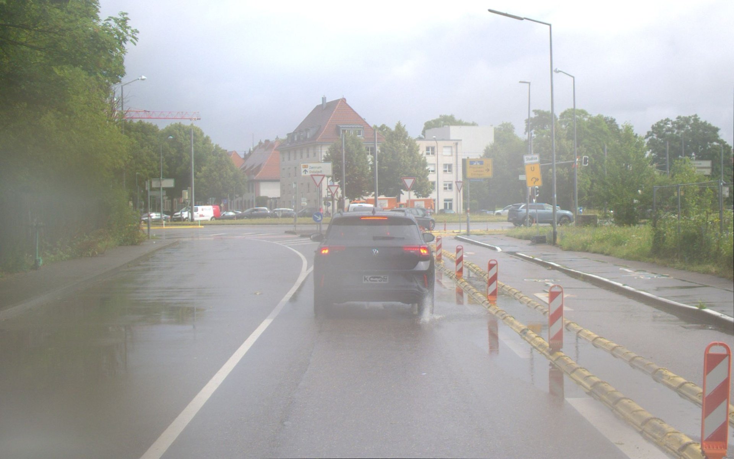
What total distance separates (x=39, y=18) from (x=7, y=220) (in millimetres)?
11440

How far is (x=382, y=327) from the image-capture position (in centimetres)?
1819

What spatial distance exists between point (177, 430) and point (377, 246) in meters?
8.84

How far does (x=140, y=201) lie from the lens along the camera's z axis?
59.5m

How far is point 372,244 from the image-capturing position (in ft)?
60.1

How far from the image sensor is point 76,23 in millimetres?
21525

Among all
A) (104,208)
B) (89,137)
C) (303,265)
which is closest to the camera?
(303,265)

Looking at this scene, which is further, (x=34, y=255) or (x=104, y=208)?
(x=104, y=208)

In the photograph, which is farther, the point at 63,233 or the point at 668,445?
the point at 63,233

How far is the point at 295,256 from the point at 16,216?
1699 centimetres

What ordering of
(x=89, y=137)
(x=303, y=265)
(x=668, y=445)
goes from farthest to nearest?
(x=89, y=137)
(x=303, y=265)
(x=668, y=445)

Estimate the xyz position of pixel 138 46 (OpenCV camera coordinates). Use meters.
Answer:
(-3.78, -2.96, 21.87)

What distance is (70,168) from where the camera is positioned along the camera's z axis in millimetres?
33293

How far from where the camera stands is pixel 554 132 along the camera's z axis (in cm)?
5110

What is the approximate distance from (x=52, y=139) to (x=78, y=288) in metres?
4.26

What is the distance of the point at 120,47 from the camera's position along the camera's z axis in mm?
21429

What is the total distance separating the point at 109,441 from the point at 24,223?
86.3ft

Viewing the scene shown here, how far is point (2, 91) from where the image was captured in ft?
70.0

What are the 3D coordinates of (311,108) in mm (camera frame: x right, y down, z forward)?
(-3048, -6579, 74818)

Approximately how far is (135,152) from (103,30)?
36.6ft

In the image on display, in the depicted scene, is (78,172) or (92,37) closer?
(92,37)

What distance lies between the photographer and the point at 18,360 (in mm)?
33208

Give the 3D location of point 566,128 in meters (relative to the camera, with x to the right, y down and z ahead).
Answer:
(7.64, -3.62, 49.47)
